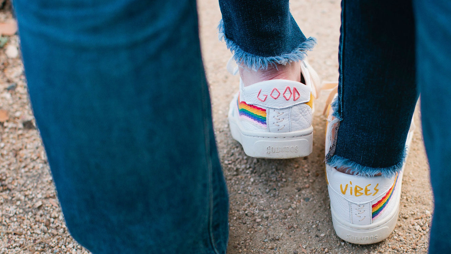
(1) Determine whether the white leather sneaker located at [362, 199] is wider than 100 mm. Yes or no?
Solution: No
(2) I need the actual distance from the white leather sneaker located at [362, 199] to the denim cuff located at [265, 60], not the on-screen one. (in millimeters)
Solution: 198 mm
